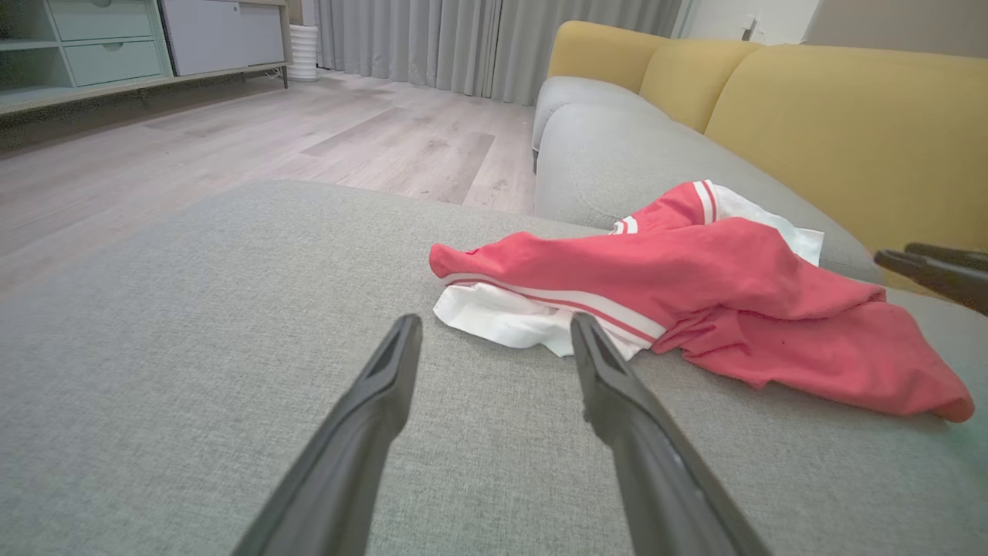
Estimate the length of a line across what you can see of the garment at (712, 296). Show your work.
Physical size ≈ 9.5 cm
Edge pixels: (691, 361), (739, 218)
Size in pixels = √((739 - 691)² + (361 - 218)²) = 151 px
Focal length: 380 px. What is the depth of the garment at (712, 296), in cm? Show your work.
Distance = focal length × physical size / size in pixels = 380 × 9.5 / 151 = 23.9 cm
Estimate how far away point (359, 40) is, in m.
3.24
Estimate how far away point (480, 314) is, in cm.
23.9
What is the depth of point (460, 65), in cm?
324.3
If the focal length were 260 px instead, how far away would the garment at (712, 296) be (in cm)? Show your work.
Distance = focal length × physical size / size in pixels = 260 × 9.5 / 151 = 16.4 cm
